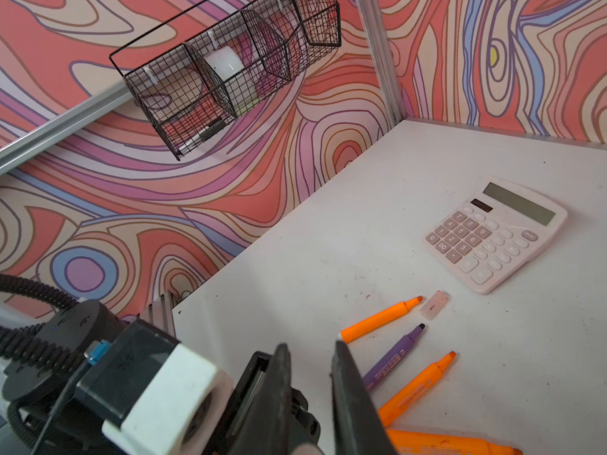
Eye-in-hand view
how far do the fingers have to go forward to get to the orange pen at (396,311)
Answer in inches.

8.6 inches

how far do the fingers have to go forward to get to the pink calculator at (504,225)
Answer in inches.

10.7 inches

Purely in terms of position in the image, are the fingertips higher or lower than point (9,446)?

Higher

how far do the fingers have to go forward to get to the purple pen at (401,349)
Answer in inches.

6.7 inches

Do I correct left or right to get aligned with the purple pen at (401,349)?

Right

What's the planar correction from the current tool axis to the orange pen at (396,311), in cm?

Right 12.1 centimeters, down 22.2 centimeters

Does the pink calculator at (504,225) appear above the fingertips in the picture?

Yes

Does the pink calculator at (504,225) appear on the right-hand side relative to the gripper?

Yes

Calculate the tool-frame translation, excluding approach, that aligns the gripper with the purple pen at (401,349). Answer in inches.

Right 4.5 inches, down 9.0 inches

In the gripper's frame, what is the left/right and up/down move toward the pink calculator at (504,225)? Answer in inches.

Right 10.7 inches, down 5.2 inches

